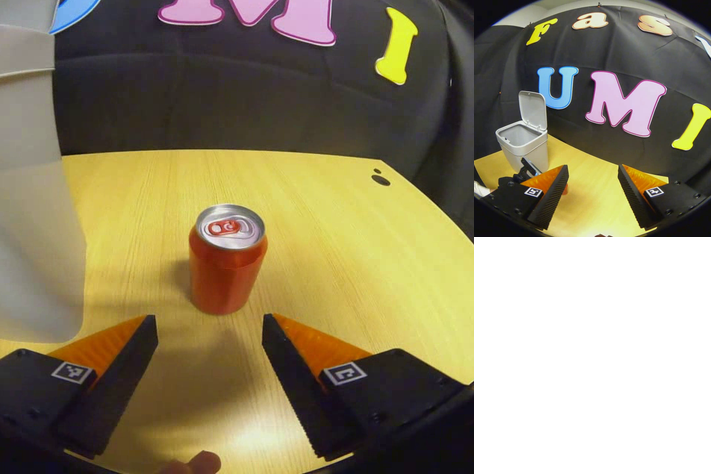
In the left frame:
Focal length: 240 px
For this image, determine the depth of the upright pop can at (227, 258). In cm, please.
Estimated at 18 centimetres.
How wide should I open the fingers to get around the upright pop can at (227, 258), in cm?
About 6 centimetres.
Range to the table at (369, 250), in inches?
Estimated at 13 inches.
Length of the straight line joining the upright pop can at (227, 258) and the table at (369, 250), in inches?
~11 inches
